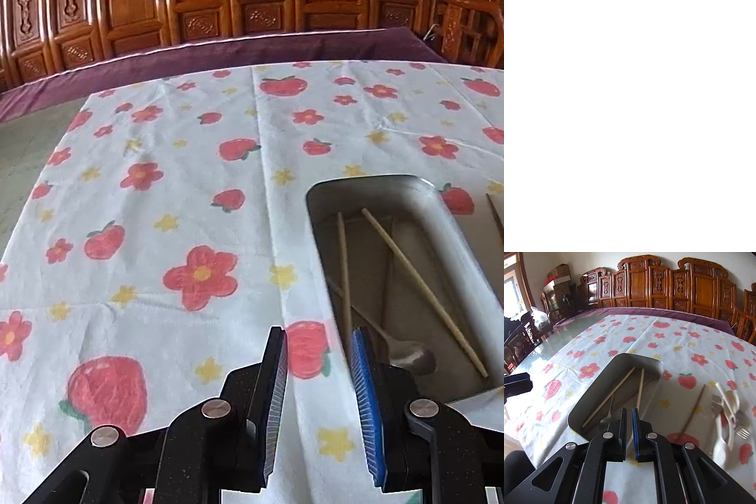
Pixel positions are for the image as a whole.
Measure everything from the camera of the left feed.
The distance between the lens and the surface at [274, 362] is 10.3 centimetres.
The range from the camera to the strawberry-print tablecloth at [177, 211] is 39.2 centimetres.
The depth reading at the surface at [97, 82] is 98.4 centimetres.
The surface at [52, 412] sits 25.8 centimetres from the camera.
